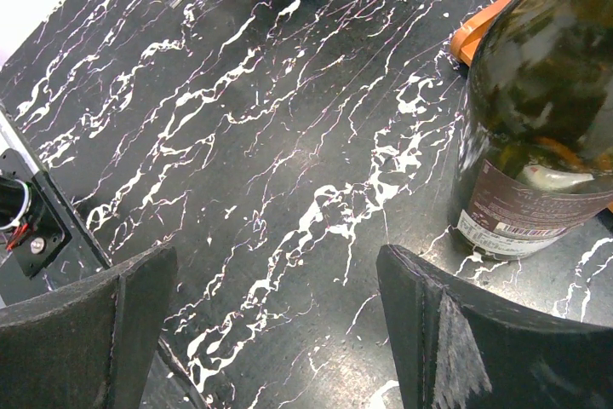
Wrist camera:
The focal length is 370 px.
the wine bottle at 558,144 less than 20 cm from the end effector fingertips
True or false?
true
